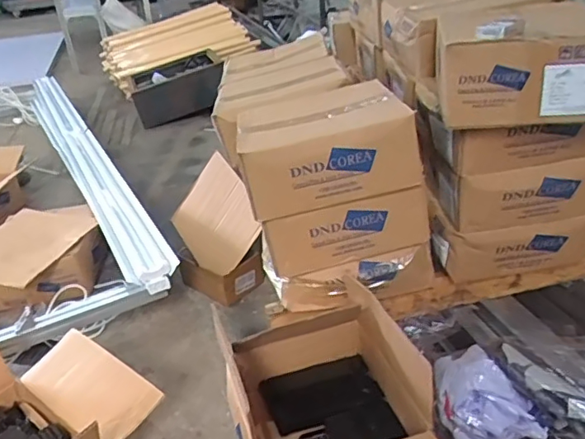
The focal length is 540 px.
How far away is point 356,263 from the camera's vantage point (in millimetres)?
1038

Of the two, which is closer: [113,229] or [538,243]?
[538,243]

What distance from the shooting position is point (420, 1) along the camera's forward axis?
1464 mm

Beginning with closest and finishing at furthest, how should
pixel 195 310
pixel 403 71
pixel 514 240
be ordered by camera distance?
pixel 514 240, pixel 403 71, pixel 195 310

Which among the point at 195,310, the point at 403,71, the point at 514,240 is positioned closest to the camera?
the point at 514,240

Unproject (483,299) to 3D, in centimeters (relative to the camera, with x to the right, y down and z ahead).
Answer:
(42.5, 17.9, 120.3)

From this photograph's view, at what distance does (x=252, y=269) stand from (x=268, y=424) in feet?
1.409

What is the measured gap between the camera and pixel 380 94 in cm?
105.7

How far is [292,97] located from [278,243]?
0.317 metres

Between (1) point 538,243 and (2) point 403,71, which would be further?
(2) point 403,71

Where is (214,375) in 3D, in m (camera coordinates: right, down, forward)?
(-0.169, 0.341, 1.182)

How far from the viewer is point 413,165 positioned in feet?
3.108

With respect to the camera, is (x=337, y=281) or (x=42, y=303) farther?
(x=42, y=303)

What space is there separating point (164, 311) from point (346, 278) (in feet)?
1.838

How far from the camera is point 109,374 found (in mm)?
984

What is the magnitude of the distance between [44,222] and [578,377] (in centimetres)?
134.0

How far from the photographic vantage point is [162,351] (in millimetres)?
1258

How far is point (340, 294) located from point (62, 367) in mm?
549

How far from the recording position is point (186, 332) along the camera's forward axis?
1.302m

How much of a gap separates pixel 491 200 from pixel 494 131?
160 mm

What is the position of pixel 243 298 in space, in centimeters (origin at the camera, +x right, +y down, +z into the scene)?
(-12.7, 20.5, 140.9)

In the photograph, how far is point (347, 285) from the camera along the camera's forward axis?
105.9cm

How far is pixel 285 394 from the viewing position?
113.1 centimetres
